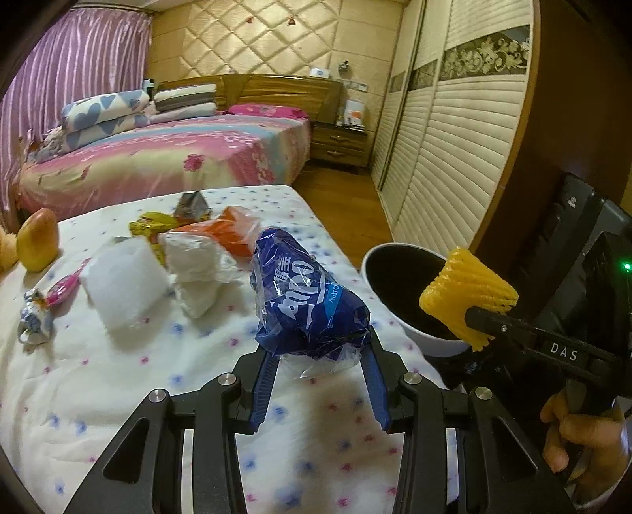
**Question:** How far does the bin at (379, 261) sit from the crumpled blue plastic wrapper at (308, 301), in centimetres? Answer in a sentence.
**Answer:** A straight line from the crumpled blue plastic wrapper at (308, 301) to the bin at (379, 261) would be 30.4 cm long.

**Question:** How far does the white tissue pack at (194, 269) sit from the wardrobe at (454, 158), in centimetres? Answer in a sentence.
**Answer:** A straight line from the wardrobe at (454, 158) to the white tissue pack at (194, 269) would be 92.8 cm long.

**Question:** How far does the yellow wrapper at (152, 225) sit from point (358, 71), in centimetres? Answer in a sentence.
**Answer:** A straight line from point (358, 71) to the yellow wrapper at (152, 225) would be 268.7 cm long.

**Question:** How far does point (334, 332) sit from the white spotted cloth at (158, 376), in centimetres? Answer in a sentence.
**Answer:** A straight line from the white spotted cloth at (158, 376) to point (334, 332) would be 15.7 cm long.

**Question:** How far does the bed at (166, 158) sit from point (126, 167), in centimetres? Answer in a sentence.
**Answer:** A straight line from point (126, 167) to the bed at (166, 158) would be 18.0 cm long.

